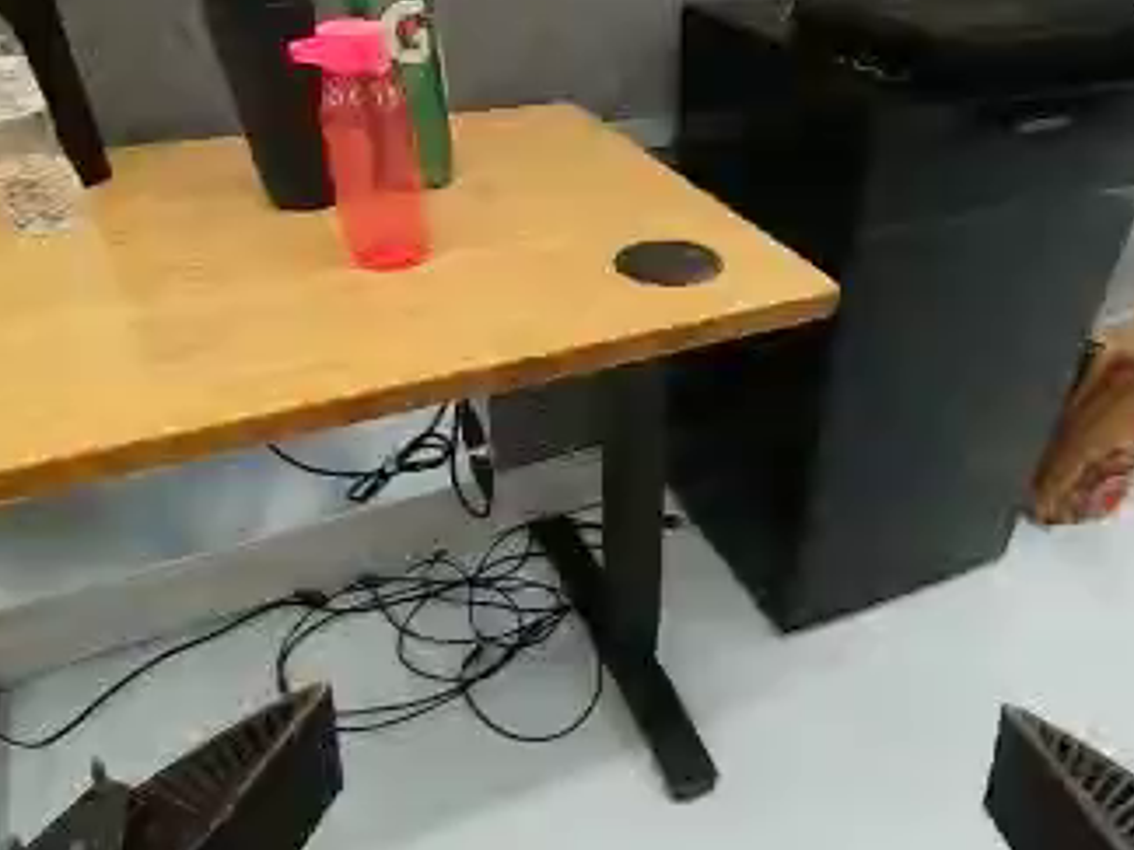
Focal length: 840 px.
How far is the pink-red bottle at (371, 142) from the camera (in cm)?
64.9
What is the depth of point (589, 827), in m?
1.087
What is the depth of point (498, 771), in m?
1.147
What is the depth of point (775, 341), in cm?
112.0
